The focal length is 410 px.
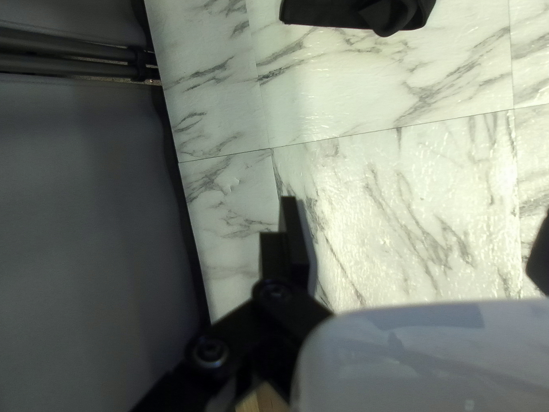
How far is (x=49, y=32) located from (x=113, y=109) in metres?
0.125

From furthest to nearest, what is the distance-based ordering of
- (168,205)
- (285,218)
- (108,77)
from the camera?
(168,205) > (108,77) > (285,218)

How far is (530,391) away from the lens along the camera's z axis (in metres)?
0.064

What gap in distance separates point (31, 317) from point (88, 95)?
28.0 cm

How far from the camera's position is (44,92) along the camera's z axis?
456 mm

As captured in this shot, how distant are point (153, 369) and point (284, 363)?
0.545 m

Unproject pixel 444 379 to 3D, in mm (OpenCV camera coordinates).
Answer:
(26, 27, 65)

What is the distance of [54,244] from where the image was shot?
0.445 meters

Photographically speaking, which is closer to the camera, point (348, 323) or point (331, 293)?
point (348, 323)

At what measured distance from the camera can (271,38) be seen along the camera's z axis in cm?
57.1

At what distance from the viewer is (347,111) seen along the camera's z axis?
56.7 cm

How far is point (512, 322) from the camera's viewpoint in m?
0.076

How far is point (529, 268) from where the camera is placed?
0.155 metres

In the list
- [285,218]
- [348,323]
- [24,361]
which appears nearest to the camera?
[348,323]

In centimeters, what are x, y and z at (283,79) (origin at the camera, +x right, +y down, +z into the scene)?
(1.2, -17.5, 58.1)

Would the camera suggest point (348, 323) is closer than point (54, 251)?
Yes

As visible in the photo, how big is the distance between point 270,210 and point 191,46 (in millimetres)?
268

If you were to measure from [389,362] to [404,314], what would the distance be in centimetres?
1.2

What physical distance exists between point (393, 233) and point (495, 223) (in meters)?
0.124

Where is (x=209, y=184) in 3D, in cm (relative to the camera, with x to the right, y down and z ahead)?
(-10.3, -3.3, 64.7)

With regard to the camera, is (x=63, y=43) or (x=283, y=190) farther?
(x=283, y=190)

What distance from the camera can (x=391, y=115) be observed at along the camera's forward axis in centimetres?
55.3

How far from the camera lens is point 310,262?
0.110 m
